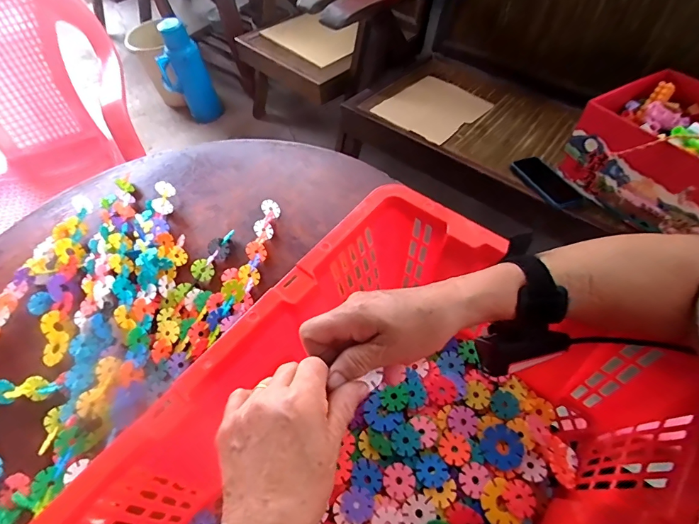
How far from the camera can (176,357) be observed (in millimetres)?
504

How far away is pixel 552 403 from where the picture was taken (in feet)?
1.494

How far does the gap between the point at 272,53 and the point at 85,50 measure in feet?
1.777

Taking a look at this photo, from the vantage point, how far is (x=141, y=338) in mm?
498

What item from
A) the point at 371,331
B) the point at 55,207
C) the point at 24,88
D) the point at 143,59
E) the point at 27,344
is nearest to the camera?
the point at 371,331

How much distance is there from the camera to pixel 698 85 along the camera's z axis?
775 mm

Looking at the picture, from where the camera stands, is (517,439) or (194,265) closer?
(517,439)

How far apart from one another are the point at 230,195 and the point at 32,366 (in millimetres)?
351

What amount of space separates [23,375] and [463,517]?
1.763 ft

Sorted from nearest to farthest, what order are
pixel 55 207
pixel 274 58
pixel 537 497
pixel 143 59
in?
pixel 537 497 < pixel 55 207 < pixel 274 58 < pixel 143 59

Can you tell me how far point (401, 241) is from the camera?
485mm

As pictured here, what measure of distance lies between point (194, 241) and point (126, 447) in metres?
0.368

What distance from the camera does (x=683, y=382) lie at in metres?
0.336

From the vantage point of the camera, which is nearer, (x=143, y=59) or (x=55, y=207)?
(x=55, y=207)

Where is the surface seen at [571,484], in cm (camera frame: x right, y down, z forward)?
(21.5, 21.7, 39.7)

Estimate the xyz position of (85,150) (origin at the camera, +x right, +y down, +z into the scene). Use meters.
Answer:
(-0.661, -0.279, 1.020)

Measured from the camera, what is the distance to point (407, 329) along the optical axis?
0.281 metres

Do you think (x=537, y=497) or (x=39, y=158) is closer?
(x=537, y=497)

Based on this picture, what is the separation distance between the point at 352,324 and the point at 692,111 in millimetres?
947

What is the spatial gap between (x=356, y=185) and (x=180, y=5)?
1.876 meters

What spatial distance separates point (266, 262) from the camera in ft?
1.957

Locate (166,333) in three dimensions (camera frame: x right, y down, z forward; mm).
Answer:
(-227, 90, 508)

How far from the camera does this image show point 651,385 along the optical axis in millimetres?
377
